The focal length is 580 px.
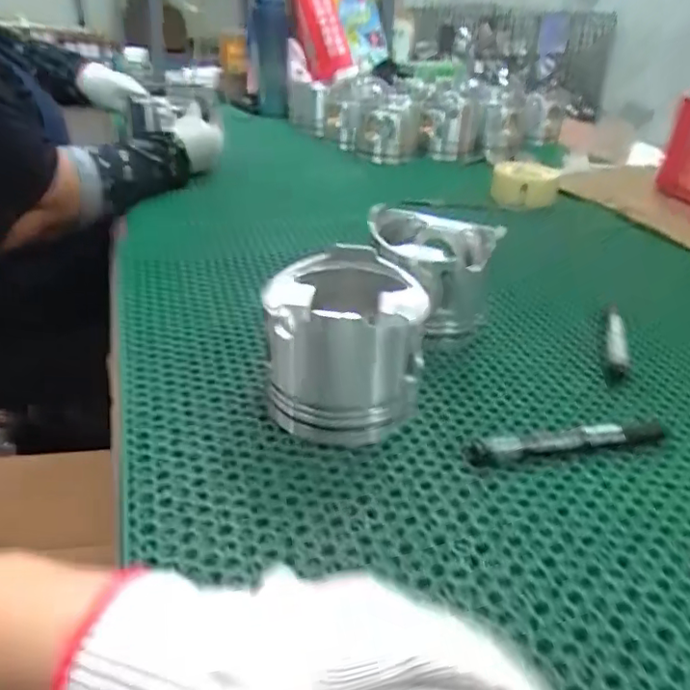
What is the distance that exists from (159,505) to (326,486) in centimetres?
9.9

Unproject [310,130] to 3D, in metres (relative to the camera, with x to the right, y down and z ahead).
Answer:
(-0.068, -0.428, 1.162)

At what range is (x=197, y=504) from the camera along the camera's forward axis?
343 millimetres

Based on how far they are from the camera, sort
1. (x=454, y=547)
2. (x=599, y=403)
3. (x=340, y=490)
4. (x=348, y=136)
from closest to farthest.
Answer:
1. (x=454, y=547)
2. (x=340, y=490)
3. (x=599, y=403)
4. (x=348, y=136)

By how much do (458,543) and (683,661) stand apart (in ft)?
0.380

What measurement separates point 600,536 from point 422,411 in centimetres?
14.1

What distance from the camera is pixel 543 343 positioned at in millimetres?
513

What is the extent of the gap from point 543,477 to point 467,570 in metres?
0.095

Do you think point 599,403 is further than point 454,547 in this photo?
Yes

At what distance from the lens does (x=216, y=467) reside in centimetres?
36.8

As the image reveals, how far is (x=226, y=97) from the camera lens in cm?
136.0

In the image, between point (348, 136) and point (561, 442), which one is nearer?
point (561, 442)

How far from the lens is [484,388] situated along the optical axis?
1.488ft

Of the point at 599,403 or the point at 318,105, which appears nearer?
the point at 599,403

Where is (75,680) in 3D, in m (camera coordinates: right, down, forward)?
(-0.082, 0.102, 0.177)

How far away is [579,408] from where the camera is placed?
1.440 ft

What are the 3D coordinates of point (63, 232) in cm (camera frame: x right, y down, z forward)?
(-33.1, -13.2, 68.4)

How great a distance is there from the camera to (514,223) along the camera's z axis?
30.64 inches

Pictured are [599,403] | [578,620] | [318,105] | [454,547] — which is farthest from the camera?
[318,105]

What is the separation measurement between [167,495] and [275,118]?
1080mm

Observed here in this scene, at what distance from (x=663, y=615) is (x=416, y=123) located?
90.6 cm

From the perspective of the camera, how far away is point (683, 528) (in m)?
0.345

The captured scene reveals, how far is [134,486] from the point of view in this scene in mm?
351
